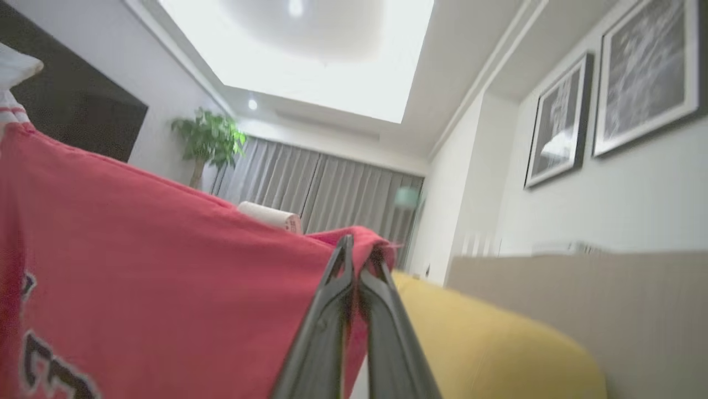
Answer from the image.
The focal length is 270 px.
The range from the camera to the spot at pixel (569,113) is 4ft.
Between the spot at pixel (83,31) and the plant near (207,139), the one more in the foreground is the spot at pixel (83,31).
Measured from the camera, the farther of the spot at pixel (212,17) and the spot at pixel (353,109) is the spot at pixel (353,109).
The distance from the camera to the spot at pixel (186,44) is 9ft.
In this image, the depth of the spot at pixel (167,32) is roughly 9ft.
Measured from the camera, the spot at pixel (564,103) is 4ft away.
